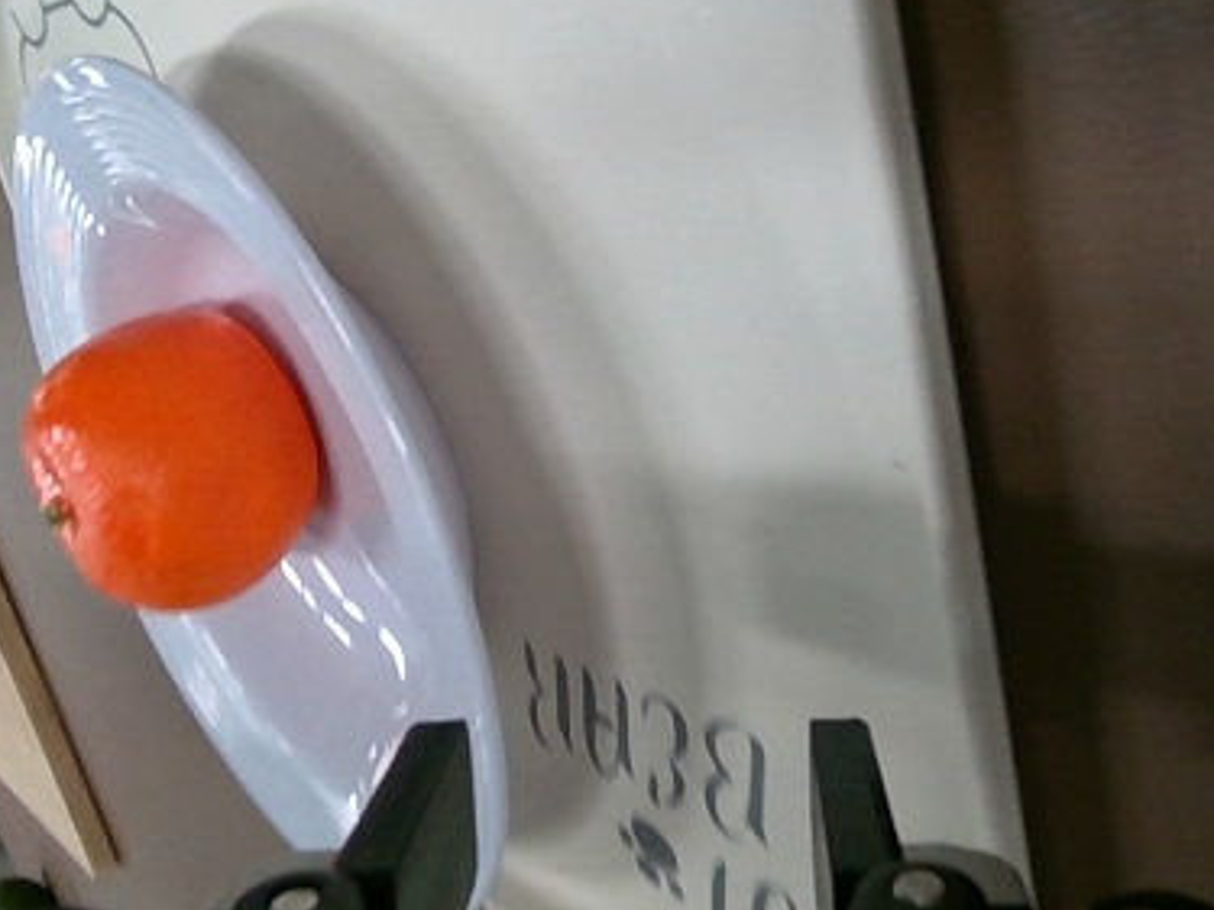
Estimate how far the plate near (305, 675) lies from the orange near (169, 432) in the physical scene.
Around 0.123 m.

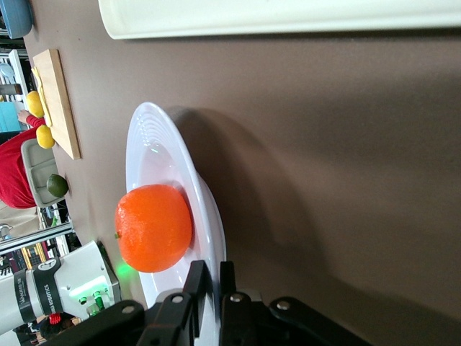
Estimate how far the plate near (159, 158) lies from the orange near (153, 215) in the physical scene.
Around 0.052 m.

